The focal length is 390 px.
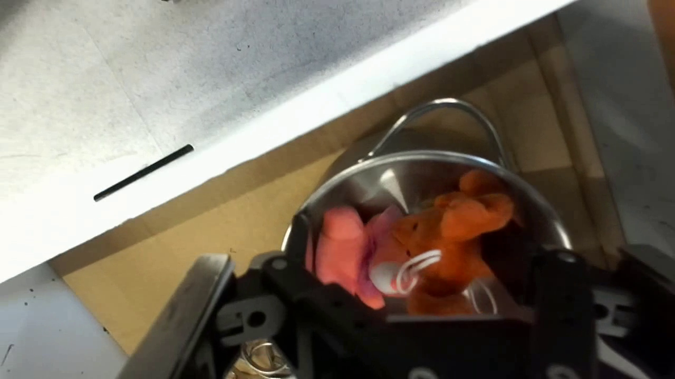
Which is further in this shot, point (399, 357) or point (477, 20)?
point (477, 20)

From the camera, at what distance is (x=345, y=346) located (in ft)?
0.263

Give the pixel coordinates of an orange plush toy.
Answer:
(455,231)

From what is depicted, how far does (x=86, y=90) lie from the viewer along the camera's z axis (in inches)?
29.45

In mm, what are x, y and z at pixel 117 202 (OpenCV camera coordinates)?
(-87, 5, 153)

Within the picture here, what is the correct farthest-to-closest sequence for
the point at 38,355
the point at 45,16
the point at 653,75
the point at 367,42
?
the point at 45,16 → the point at 367,42 → the point at 38,355 → the point at 653,75

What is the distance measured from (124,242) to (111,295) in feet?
0.142

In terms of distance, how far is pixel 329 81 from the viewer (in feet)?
0.407

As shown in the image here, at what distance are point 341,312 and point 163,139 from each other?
29.83 inches

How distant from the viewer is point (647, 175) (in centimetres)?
13.4

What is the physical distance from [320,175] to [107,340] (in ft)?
0.643

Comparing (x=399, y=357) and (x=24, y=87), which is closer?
(x=399, y=357)

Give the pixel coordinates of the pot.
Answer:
(422,168)

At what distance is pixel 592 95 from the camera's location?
151 millimetres

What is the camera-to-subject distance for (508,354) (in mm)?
81

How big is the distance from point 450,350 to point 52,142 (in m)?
0.953

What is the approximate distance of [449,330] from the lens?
3.49 inches

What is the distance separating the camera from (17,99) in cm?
78.3

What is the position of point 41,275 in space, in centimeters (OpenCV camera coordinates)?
(-18.8, 5.5, 24.7)

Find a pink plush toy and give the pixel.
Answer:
[341,245]
